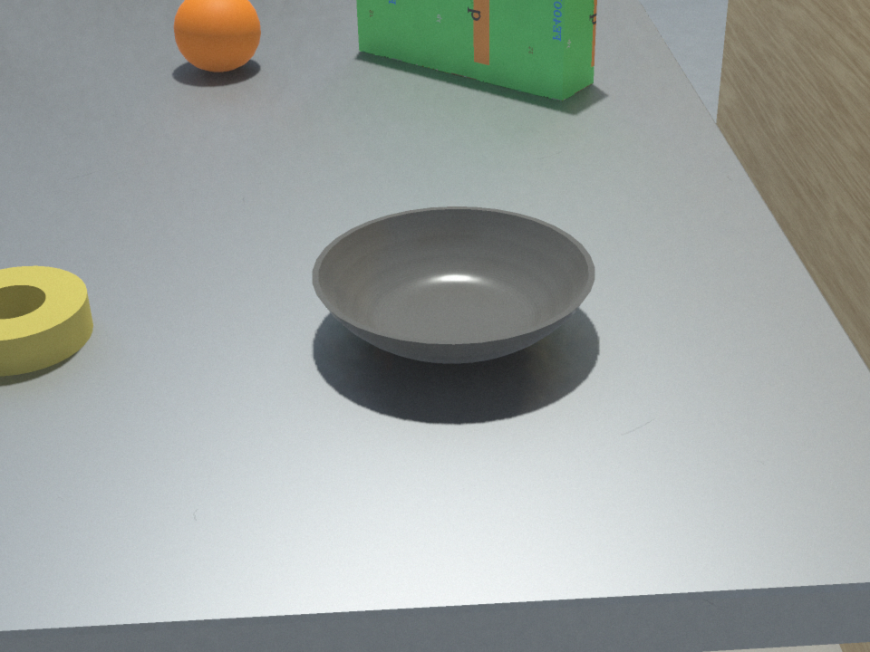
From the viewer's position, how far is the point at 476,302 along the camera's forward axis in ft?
2.09

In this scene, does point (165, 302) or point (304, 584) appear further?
point (165, 302)

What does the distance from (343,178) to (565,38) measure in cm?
18.6

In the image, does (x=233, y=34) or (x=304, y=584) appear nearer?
(x=304, y=584)

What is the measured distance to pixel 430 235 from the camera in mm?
662

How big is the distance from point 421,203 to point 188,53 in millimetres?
261

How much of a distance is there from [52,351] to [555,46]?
0.41m

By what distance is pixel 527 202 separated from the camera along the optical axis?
73.8cm

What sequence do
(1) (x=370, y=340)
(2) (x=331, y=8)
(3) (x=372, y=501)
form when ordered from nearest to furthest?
(3) (x=372, y=501), (1) (x=370, y=340), (2) (x=331, y=8)

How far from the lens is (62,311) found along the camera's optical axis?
608 millimetres

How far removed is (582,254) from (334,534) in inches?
7.86

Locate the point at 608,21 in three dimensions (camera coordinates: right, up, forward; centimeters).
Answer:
(13.4, 23.5, 100.5)

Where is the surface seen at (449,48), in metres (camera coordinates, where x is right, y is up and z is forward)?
(0.010, 0.193, 0.905)

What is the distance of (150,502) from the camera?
51.6 centimetres

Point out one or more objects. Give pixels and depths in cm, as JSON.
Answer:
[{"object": "bowl", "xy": [453, 282], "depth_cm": 65.4}]

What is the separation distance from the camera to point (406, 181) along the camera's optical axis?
76.5 centimetres

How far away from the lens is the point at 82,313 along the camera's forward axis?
61.3 cm

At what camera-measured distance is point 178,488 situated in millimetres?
523
